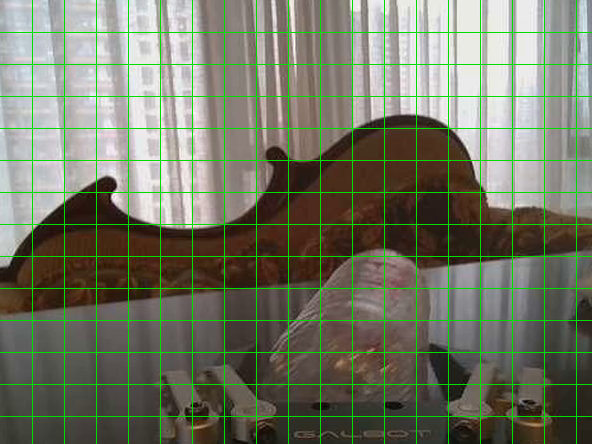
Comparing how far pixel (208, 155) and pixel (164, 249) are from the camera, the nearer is pixel (164, 249).
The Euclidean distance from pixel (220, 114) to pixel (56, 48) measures 69 centimetres.
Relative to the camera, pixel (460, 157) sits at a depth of 188 centimetres.
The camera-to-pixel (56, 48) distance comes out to 207 centimetres.
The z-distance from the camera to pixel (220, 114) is 227 centimetres.
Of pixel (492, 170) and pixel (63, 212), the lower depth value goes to pixel (63, 212).
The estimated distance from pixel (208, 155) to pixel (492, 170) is 154 centimetres.
